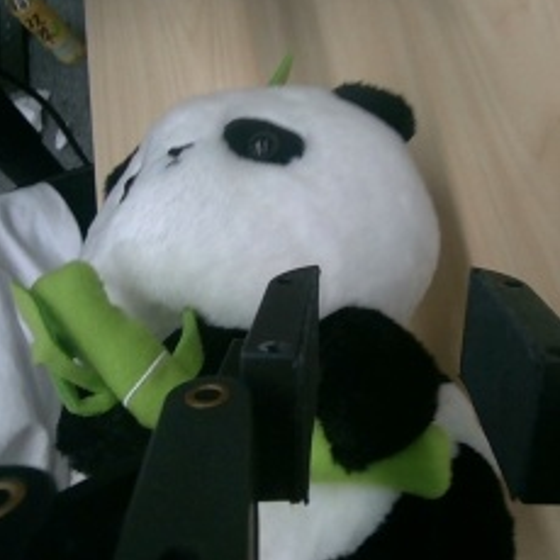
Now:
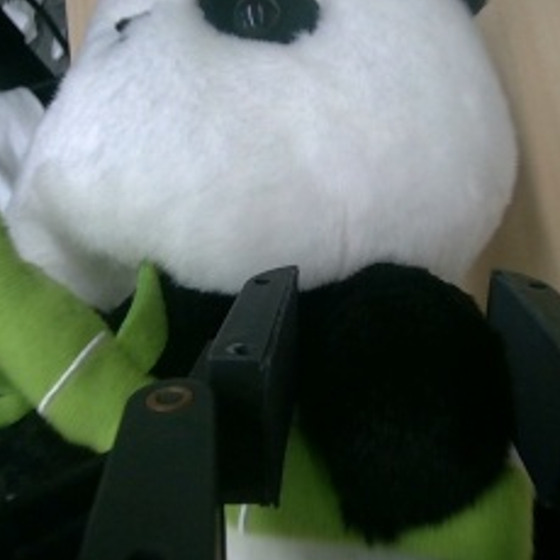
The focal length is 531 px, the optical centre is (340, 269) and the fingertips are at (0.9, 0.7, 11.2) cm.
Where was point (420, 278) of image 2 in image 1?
[377, 315]
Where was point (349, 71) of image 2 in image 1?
[326, 182]
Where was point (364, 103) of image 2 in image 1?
[336, 202]
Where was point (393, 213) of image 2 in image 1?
[355, 273]
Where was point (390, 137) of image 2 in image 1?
[353, 224]
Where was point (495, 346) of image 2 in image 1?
[431, 365]
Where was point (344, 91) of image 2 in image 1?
[323, 195]
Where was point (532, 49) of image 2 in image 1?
[455, 155]
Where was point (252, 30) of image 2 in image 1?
[260, 156]
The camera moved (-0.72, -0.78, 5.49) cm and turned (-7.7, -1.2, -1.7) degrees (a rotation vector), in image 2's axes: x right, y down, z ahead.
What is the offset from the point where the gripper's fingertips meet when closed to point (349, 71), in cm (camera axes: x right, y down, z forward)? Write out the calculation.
Match in image 1: (326, 182)
Lens distortion: small
Without the rotation = (326, 182) rotated by (7.7, 1.2, 1.7) degrees = (341, 106)
Shift in y = 106 - 71 = 35 px
Pixels from centre = 106 - 269 = -163 px
Depth = (focal length * move down - pixels from centre * move ahead) / shift = (531 * (-0.78) - (-163) * 5.49) / 35 = (-414.18 - (-894.87)) / 35 = 480.69 / 35 = 13.7 cm
Right of the camera = (x - centre x) * depth / focal length = (349 - 340) * 13.7 / 531 = 0.2 cm
Down from the camera = (y - centre y) * depth / focal length = (71 - 269) * 13.7 / 531 = -5.1 cm
From the fingertips = (right, down, depth) - fingertips = (0.2, -5.1, 13.7) - (0.9, 0.7, 11.2) = (-0.7, -5.8, 2.5) cm
Is that point where the fingertips would close? no
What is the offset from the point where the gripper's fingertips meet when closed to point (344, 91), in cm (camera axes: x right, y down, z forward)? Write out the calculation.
Match in image 1: (323, 195)
Lens distortion: small
Without the rotation = (323, 195) rotated by (7.7, 1.2, 1.7) degrees = (337, 120)
Shift in y = 120 - 91 = 29 px
Pixels from centre = 120 - 269 = -149 px
Depth = (focal length * move down - pixels from centre * move ahead) / shift = (531 * (-0.78) - (-149) * 5.49) / 29 = (-414.18 - (-818.01)) / 29 = 403.83 / 29 = 13.9 cm
Right of the camera = (x - centre x) * depth / focal length = (344 - 340) * 13.9 / 531 = 0.1 cm
Down from the camera = (y - centre y) * depth / focal length = (91 - 269) * 13.9 / 531 = -4.7 cm
From the fingertips = (right, down, depth) - fingertips = (0.1, -4.7, 13.9) - (0.9, 0.7, 11.2) = (-0.8, -5.4, 2.7) cm
Is that point where the fingertips would close? no
